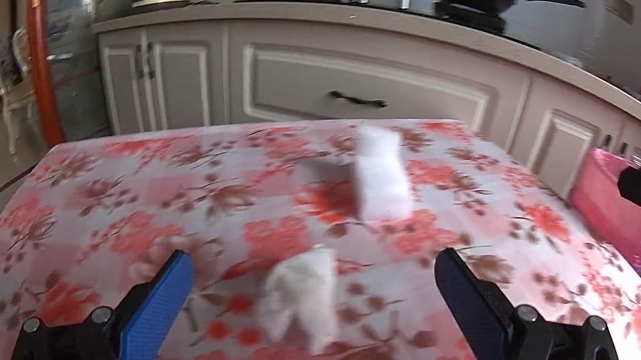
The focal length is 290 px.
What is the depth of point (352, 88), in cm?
64.3
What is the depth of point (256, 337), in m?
0.169
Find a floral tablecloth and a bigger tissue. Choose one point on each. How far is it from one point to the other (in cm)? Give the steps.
Floral tablecloth: pixel (92, 219), depth ≈ 23.9 cm
Bigger tissue: pixel (380, 174), depth ≈ 29.4 cm
Gap in the image plane ≈ 30.3 cm
Depth gap = 29.4 − 23.9 = 5.5 cm
Distance = √(gap in the image plane² + depth gap²) = √(30.3² + 5.5²) = 30.8 cm
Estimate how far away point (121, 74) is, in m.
0.939
